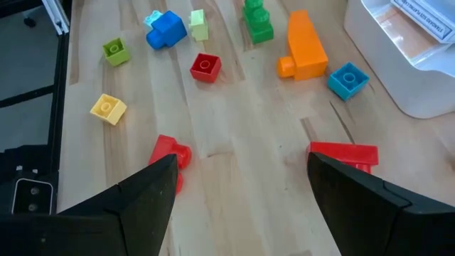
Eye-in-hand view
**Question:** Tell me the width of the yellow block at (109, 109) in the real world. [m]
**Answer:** approx. 0.038m

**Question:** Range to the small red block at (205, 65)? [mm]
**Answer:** approx. 322mm

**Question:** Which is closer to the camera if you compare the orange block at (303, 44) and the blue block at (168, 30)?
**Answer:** the orange block

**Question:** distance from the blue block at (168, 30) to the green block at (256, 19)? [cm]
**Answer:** approx. 13.0cm

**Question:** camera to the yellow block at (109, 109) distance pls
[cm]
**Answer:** approx. 30.7cm

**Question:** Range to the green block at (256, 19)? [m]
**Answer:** approx. 0.318m

